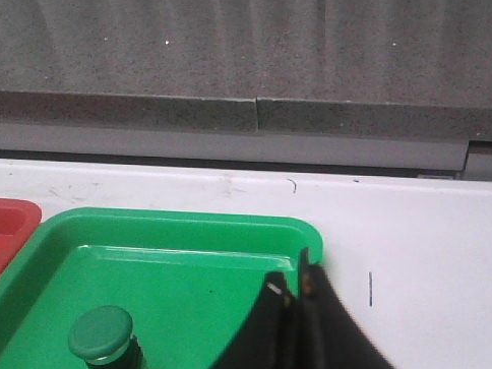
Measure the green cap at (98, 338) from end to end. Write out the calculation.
Physical size ≈ 3.6 cm
Endpoints: (87, 361), (115, 306)
Size in the image = √((115 − 87)² + (361 − 306)²) = 62 px
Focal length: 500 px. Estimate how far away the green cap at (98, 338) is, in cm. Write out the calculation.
Distance = focal length × physical size / size in the image = 500 × 3.6 / 62 = 29.0 cm
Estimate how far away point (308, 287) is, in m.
0.102
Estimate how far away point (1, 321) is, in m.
0.386
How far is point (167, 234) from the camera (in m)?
0.465
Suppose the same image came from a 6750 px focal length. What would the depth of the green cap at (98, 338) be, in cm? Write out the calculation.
Distance = focal length × physical size / size in the image = 6750 × 3.6 / 62 = 391.9 cm
